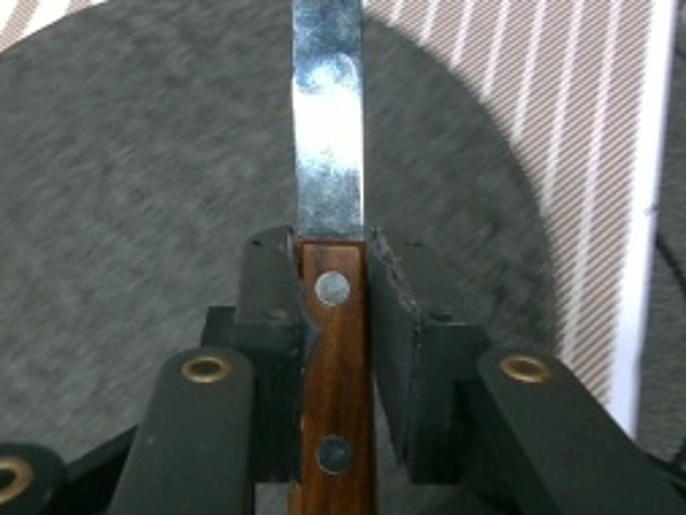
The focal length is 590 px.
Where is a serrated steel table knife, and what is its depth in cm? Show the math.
Location: (334, 491)
Edge pixels: (299, 241), (364, 241)
Span in the image = 364 − 299 = 65 px
Actual span ≈ 1.0 cm
Depth = focal length × actual span ÷ span in the image = 590 × 1.0 ÷ 65 = 9.1 cm
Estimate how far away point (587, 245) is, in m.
0.182
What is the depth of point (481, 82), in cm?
20.7
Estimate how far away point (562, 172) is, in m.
0.192
